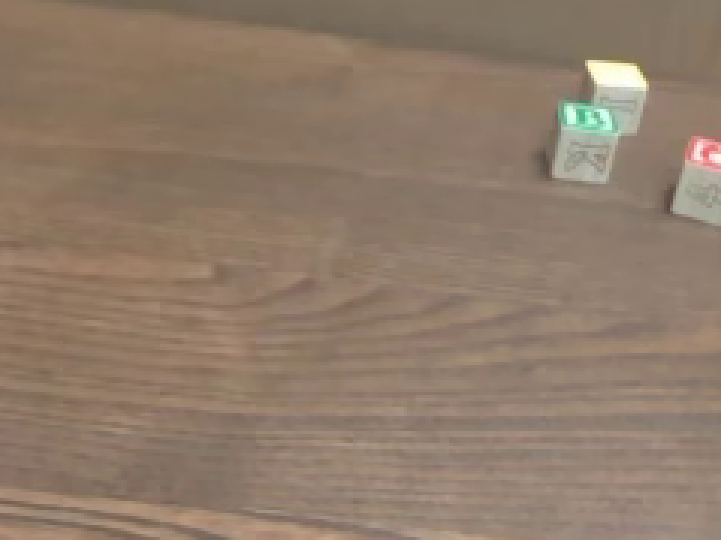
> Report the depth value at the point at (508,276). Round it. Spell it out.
forty-two centimetres
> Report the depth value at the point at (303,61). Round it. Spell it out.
fifty-seven centimetres
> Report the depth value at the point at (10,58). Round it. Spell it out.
fifty-four centimetres
